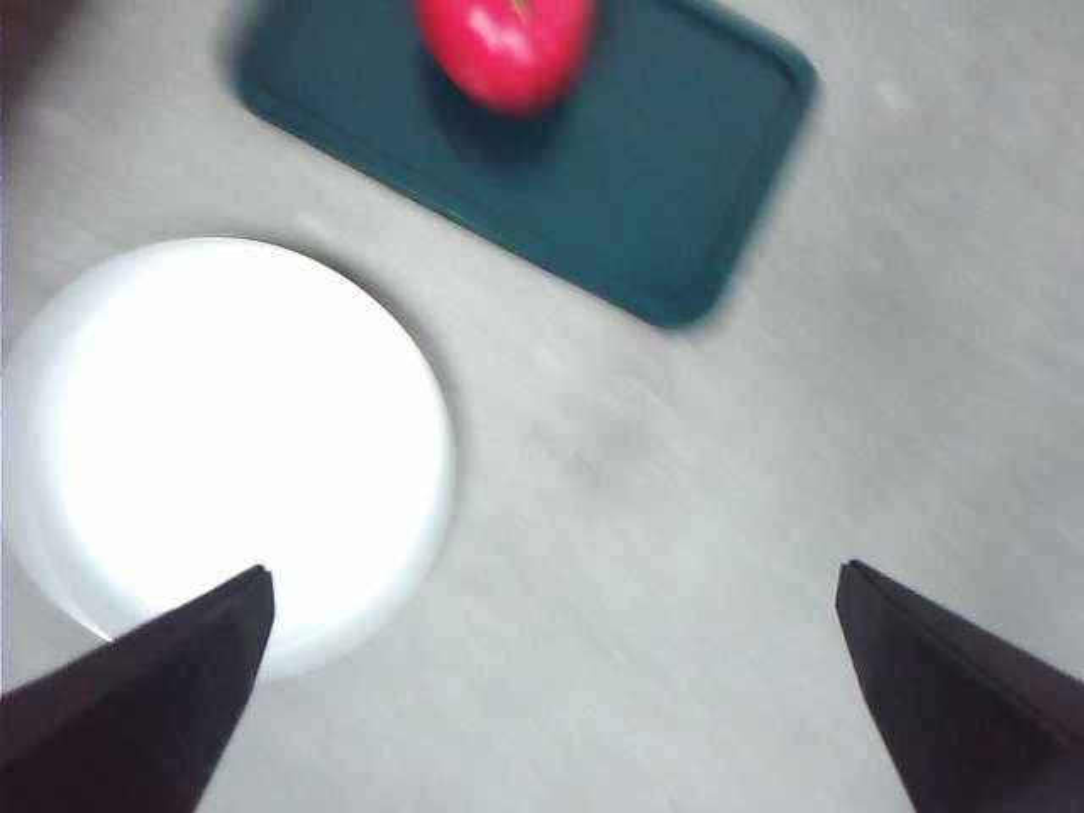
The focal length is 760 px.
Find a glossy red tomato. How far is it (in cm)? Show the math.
Location: (514, 55)
Opposite edges: (436, 57), (585, 57)
Apparent size = 585 - 436 = 149 px
Real size: about 6.7 cm
Depth = focal length * real size / apparent size = 760 * 6.7 / 149 = 34.2 cm
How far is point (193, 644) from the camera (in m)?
0.100
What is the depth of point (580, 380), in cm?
38.0
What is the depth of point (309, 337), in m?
0.358
